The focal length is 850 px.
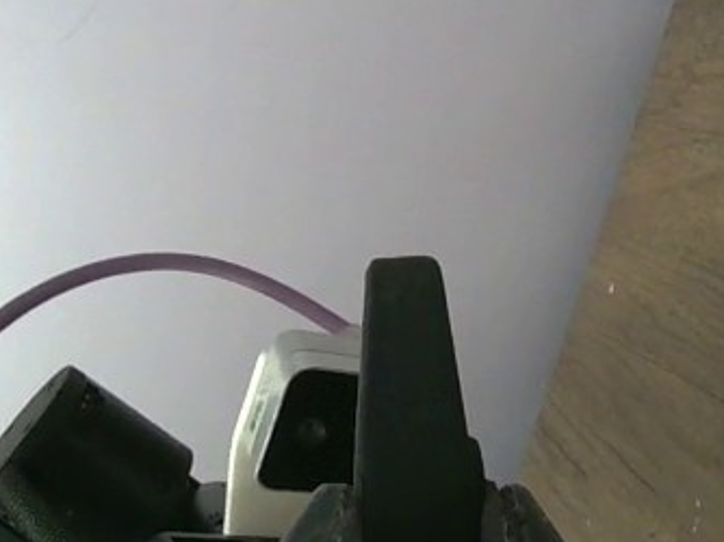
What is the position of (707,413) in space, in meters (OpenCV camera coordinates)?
(0.177, 0.073, 0.427)

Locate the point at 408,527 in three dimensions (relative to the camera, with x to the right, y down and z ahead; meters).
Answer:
(0.005, 0.025, 0.084)

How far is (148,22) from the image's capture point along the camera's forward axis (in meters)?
0.630

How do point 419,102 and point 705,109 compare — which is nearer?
point 705,109

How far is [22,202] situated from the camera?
2.138 ft

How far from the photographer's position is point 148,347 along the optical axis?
0.680m

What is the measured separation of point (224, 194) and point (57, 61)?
0.156 metres

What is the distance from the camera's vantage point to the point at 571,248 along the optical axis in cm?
69.3

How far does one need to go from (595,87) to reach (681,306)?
253 mm

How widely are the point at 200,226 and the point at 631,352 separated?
0.338 m

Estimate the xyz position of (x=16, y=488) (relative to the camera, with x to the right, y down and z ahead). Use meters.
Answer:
(-0.117, 0.074, 0.296)

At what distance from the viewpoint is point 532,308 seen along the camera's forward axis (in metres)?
0.702

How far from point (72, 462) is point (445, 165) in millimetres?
431

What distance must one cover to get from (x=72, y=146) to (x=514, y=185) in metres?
0.344

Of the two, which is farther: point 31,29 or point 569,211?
point 569,211

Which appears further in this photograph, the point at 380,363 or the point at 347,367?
the point at 347,367

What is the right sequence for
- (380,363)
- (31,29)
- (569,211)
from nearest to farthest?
(380,363)
(31,29)
(569,211)

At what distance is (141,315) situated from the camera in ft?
2.211

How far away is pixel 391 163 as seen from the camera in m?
0.666

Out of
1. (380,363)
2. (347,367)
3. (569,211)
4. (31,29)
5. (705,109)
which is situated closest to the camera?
(380,363)

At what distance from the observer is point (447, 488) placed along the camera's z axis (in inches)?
3.42

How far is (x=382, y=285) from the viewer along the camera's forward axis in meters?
0.120
